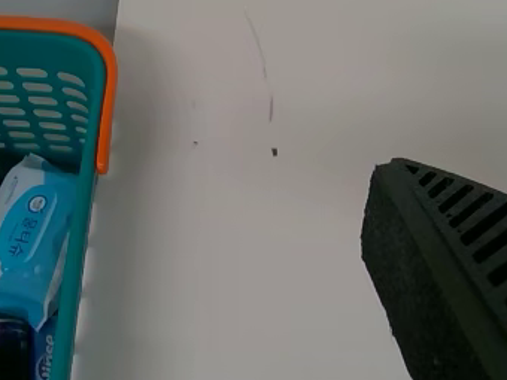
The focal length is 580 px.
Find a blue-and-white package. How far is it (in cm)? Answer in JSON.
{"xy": [11, 274], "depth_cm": 47.9}
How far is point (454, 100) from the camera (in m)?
0.443
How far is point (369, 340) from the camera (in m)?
0.361
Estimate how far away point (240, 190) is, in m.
0.412
